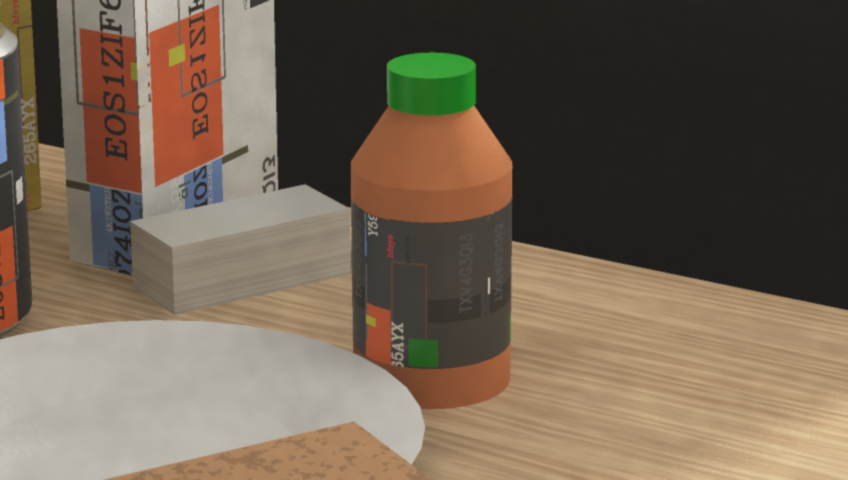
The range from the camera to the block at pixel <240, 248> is 1.04 metres.
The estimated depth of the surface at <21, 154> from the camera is 1.00 metres.
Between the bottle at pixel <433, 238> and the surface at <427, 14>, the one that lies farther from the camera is the surface at <427, 14>.
